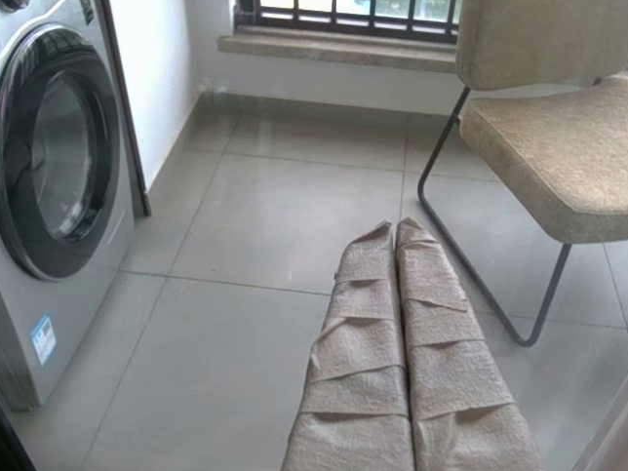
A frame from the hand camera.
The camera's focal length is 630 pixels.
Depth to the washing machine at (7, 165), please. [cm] 99.4 cm
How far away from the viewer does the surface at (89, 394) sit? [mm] 1288 mm
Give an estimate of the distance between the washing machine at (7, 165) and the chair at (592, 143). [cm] 113.3 cm
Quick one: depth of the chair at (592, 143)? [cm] 135.6 cm
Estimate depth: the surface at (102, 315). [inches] 56.5 in
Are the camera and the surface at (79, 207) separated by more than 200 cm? no
